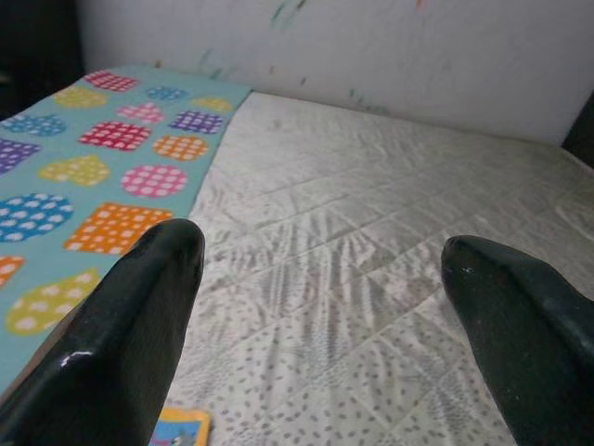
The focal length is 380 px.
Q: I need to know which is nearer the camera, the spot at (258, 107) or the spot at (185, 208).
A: the spot at (185, 208)
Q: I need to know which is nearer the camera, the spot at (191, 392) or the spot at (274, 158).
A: the spot at (191, 392)
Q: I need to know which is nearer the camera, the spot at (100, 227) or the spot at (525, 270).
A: the spot at (525, 270)
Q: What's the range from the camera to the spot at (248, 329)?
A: 19.9 inches
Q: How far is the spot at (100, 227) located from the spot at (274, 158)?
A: 17.7 inches
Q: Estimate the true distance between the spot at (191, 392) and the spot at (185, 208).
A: 14.7 inches
